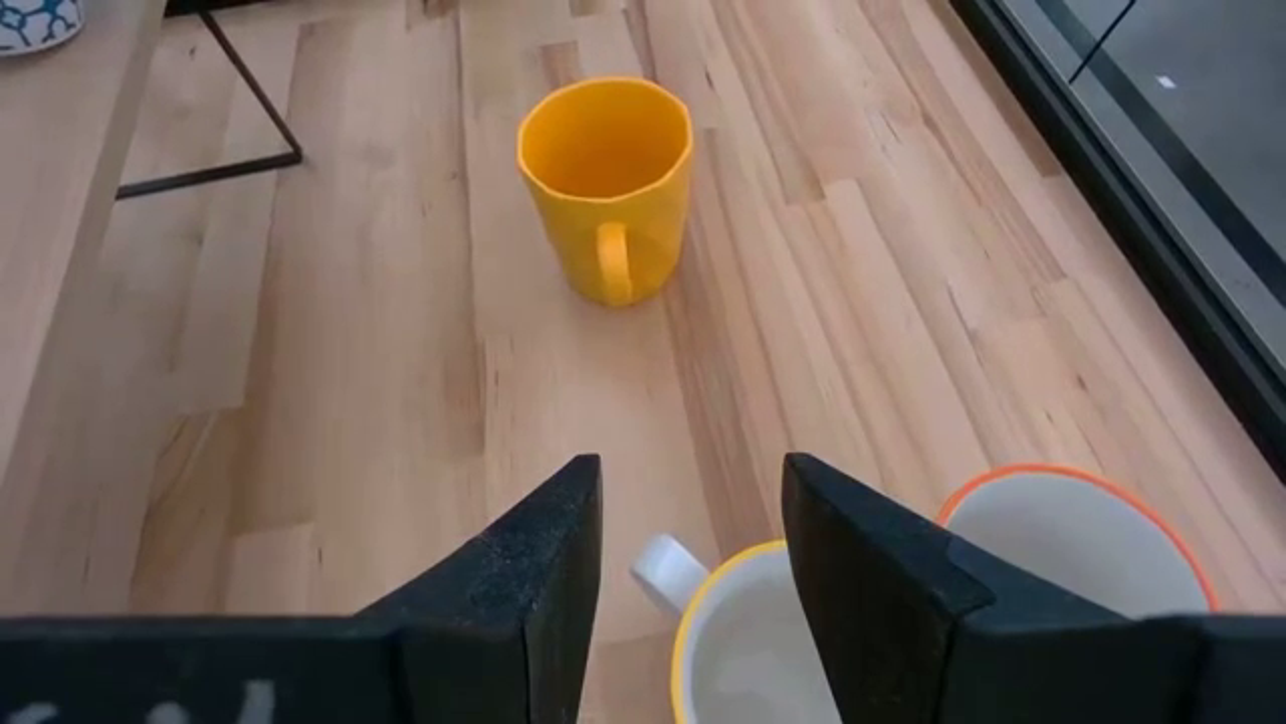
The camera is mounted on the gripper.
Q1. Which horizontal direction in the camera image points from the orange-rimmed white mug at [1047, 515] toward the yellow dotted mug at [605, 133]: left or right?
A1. Left

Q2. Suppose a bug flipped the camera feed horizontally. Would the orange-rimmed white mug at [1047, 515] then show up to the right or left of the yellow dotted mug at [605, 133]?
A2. Left

